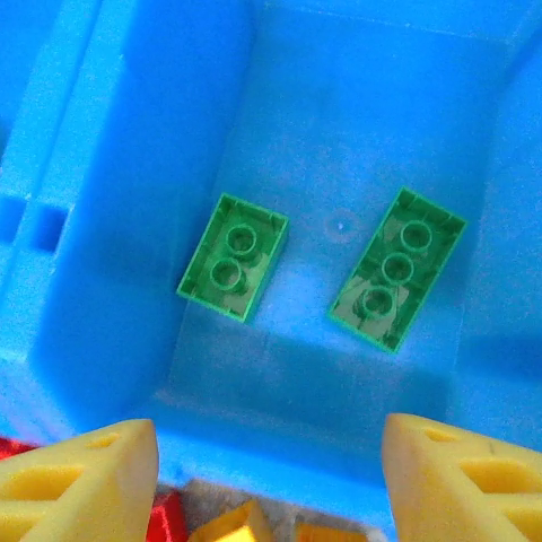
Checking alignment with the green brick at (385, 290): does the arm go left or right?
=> right
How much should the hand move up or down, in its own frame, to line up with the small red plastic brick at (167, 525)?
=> 9.0 centimetres down
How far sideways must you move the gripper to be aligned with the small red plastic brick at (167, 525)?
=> 3.9 centimetres left
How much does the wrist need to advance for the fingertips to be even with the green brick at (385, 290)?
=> about 8.9 centimetres
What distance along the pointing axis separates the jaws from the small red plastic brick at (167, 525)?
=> about 4.3 centimetres
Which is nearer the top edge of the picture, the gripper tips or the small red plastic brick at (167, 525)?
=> the gripper tips
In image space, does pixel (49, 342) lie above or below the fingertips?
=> above
